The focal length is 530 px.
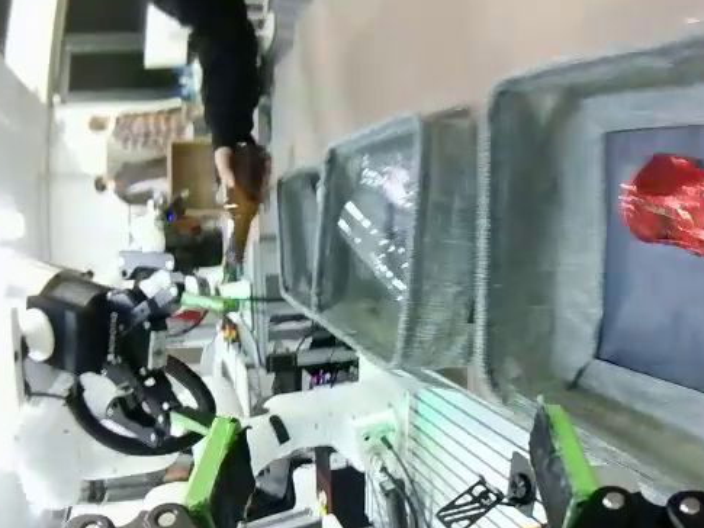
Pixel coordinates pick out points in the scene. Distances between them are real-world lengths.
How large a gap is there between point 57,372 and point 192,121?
14.034 ft

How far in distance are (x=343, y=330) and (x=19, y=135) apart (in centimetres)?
450.2

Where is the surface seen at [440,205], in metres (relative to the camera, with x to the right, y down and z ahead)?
(0.069, -0.046, 0.407)

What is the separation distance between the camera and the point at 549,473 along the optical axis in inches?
4.51

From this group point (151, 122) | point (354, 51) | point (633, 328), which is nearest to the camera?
point (633, 328)

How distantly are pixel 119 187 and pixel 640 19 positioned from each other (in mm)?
5012

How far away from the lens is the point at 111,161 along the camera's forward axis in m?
4.611

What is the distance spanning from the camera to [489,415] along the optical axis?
2.357 ft

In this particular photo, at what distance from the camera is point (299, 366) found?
8.178ft

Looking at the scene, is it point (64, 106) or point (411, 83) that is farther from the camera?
point (64, 106)

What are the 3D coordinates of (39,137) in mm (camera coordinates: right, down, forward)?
(-3014, -1243, 4375)

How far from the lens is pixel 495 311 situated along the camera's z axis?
0.351 m

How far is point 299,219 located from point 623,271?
25.78 inches

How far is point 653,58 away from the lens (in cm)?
21.8

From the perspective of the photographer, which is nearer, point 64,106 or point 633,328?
point 633,328

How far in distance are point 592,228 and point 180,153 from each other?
2.473 metres

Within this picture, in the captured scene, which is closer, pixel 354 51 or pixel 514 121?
pixel 514 121

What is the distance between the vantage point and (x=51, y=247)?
4631 mm

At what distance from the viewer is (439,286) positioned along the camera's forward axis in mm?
410

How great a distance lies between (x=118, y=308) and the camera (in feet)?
1.243

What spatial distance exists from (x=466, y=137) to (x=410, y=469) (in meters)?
0.739

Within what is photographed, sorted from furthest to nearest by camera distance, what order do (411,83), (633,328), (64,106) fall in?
(64,106), (411,83), (633,328)

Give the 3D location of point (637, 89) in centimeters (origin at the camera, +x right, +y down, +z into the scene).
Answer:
(17.8, -11.2, 28.4)
